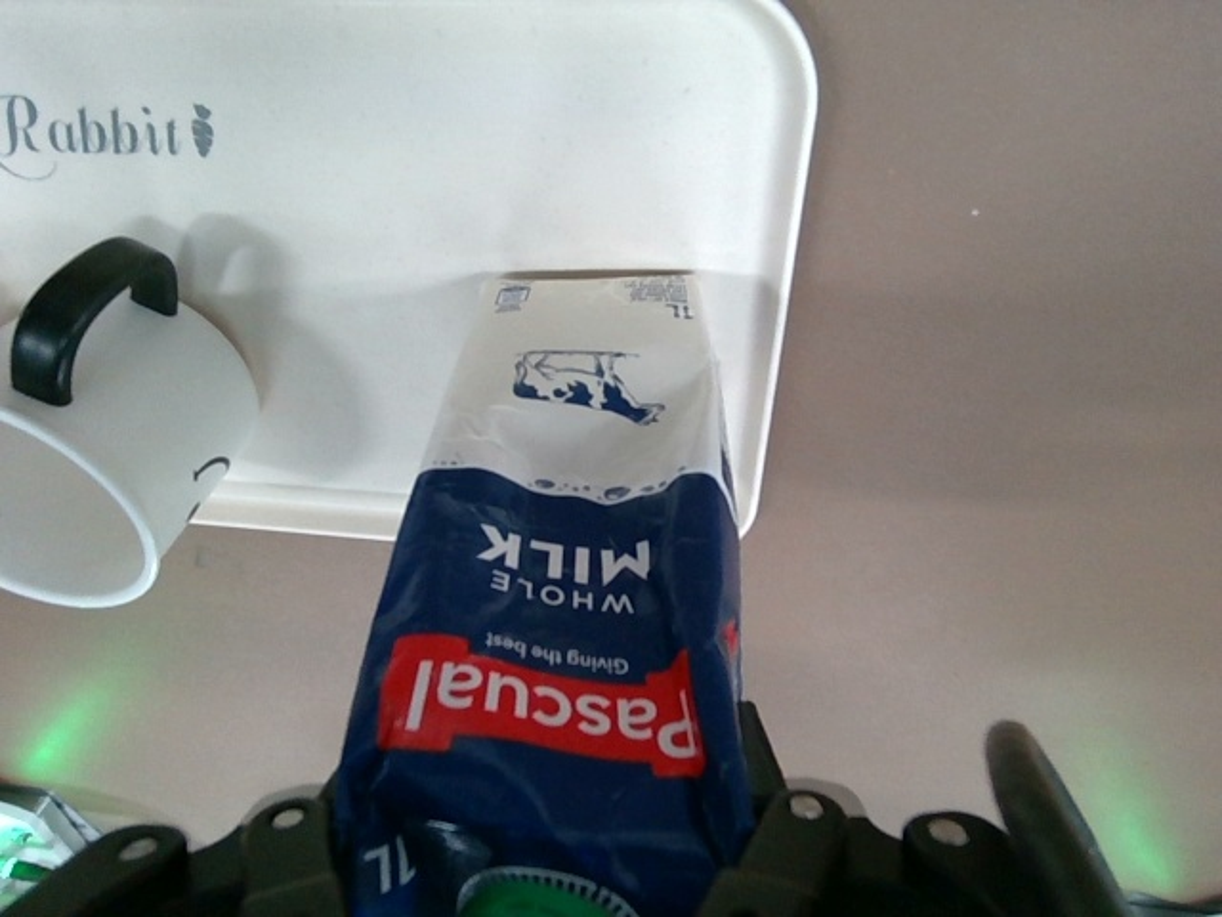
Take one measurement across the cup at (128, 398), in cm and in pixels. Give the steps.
Physical span ≈ 12.4 cm
Endpoints: (128, 239), (128, 600)
Span in the image = 600 - 239 = 361 px
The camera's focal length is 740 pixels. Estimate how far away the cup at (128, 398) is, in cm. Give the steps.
Depth = focal length × physical span / span in the image = 740 × 12.4 / 361 = 25.4 cm
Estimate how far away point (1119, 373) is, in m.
0.26
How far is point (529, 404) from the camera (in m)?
0.19
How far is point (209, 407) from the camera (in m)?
0.27
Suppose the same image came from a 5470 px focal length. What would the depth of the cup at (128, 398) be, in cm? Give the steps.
Depth = focal length × physical span / span in the image = 5470 × 12.4 / 361 = 187.9 cm
